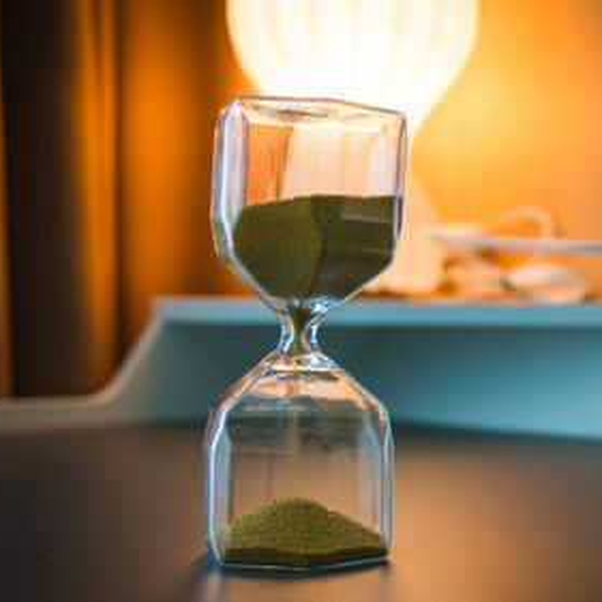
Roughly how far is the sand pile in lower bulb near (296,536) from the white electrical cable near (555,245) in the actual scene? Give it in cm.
40.4
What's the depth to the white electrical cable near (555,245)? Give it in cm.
92.3
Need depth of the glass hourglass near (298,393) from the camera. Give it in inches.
22.4
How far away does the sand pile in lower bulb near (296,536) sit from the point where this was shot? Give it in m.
0.559
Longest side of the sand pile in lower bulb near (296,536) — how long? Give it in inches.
2.3
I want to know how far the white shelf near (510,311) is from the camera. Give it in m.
0.845
